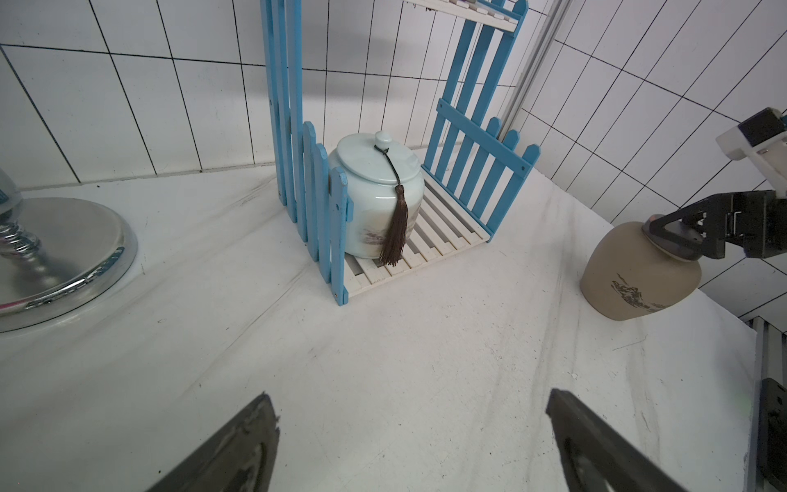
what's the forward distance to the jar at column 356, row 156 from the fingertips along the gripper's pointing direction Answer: 24.2 centimeters
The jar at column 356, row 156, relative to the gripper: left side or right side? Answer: left
